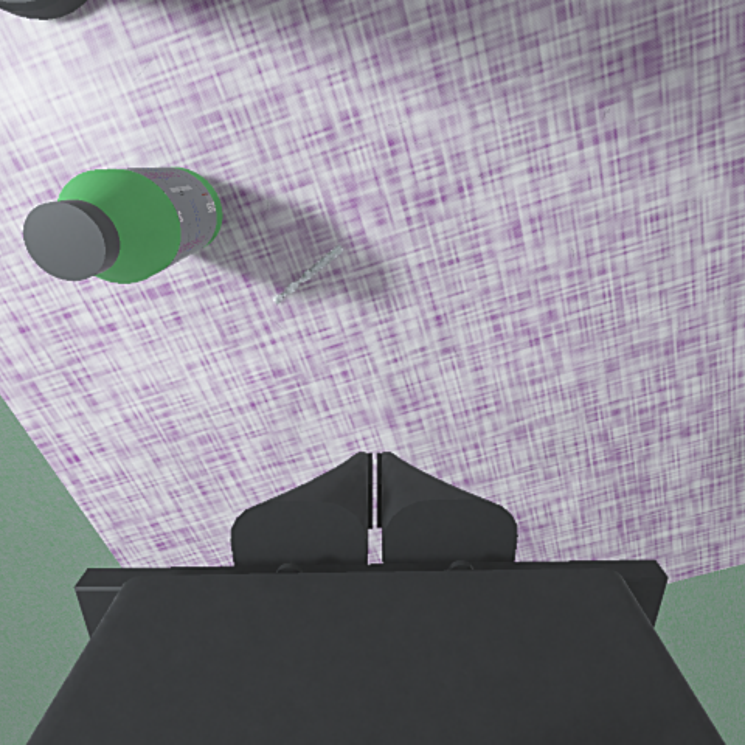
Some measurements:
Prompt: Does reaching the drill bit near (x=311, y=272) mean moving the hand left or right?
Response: Left.

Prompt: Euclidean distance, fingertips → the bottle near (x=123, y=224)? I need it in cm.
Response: Approximately 15.3 centimetres.

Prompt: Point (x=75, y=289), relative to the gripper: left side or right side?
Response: Left.

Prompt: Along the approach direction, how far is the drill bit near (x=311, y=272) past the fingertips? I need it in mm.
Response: Approximately 207 millimetres.

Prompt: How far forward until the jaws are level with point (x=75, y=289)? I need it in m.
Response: Approximately 0.208 metres.

